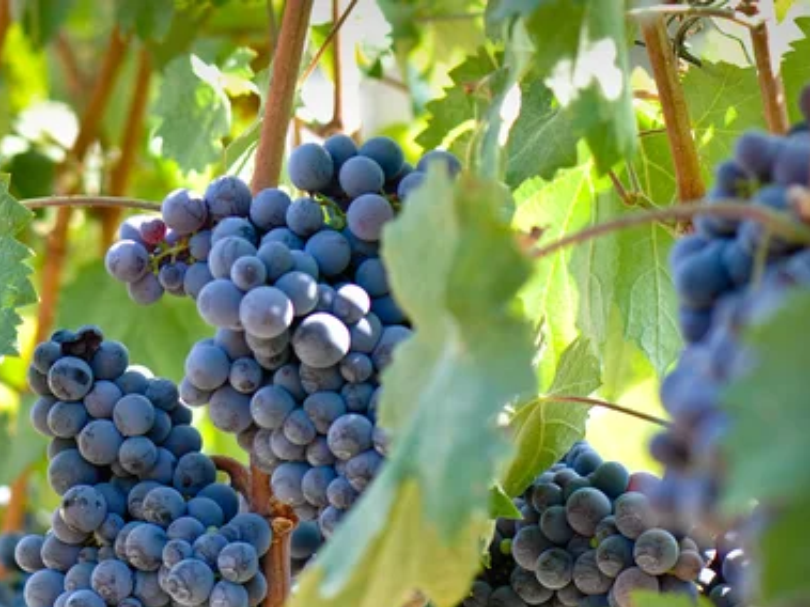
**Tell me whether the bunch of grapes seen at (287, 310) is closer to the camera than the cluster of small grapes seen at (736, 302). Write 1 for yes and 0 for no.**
0

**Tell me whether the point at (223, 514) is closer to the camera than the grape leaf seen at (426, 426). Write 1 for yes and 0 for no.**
0

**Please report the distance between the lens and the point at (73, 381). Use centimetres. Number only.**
71.9

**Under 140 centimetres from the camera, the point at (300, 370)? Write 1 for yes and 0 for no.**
1

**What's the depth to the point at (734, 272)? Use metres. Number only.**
0.565

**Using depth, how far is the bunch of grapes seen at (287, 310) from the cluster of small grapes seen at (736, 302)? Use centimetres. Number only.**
15.2

